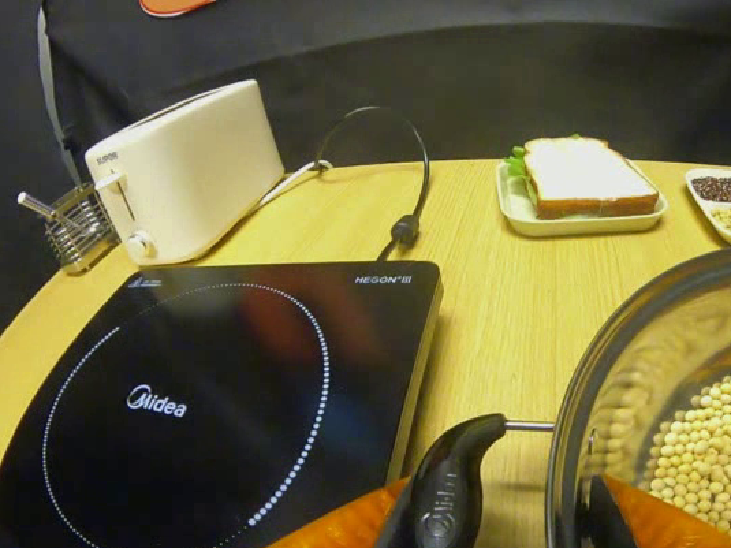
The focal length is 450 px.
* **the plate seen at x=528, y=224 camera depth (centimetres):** 30
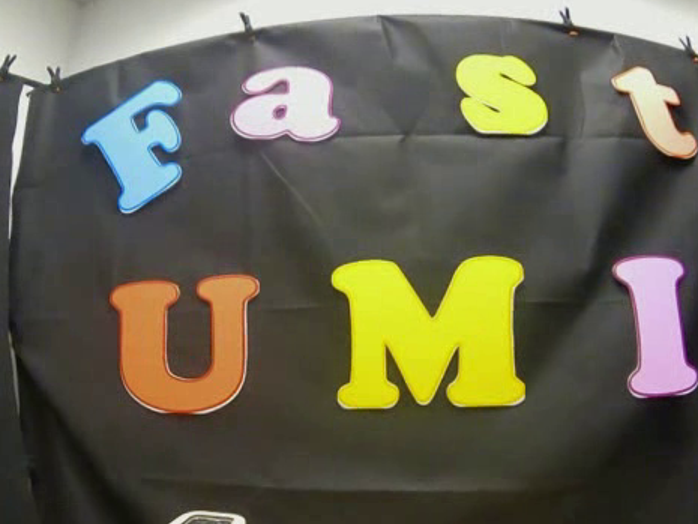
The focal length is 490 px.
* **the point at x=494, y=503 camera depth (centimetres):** 69
